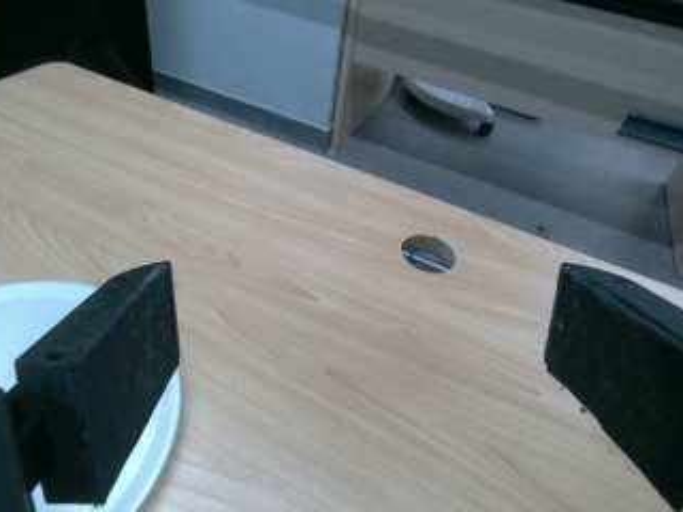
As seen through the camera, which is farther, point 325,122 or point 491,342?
point 325,122

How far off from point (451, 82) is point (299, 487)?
129.5cm

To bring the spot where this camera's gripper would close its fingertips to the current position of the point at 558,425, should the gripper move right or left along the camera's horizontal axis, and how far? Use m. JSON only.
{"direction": "right", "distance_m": 0.143}

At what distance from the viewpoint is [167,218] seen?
0.409m

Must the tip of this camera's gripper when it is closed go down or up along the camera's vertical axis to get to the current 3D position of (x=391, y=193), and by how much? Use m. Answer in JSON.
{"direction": "up", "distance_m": 0.072}

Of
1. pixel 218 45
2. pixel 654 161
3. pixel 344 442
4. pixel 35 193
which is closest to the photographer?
pixel 344 442

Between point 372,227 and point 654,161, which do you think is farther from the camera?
point 654,161

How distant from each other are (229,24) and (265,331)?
1.452 metres

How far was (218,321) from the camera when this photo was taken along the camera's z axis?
1.112 ft

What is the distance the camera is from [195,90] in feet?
5.629

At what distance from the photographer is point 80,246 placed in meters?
0.371

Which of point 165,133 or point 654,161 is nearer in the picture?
point 165,133

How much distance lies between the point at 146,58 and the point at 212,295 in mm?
1357

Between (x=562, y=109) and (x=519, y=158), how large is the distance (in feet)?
1.653

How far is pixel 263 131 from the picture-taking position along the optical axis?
1.690m

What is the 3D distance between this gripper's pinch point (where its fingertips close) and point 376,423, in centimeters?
21.5

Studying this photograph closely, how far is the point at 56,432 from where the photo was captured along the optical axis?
0.063m

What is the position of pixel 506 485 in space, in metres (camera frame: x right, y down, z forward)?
(0.100, 0.139, 0.285)

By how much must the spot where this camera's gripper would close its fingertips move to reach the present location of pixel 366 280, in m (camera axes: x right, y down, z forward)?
(0.016, 0.014, 0.277)

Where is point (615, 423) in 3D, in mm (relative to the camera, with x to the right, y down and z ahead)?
(47, 29, 82)

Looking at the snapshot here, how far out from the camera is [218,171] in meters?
0.470

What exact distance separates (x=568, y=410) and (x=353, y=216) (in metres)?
0.238

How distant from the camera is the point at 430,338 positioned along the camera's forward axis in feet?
1.172

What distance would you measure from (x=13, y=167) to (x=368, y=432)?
410 mm

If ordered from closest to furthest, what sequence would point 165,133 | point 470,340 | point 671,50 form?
point 470,340 → point 165,133 → point 671,50

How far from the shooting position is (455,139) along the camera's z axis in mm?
1800

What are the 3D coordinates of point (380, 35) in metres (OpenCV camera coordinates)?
(0.113, -0.642, 1.347)
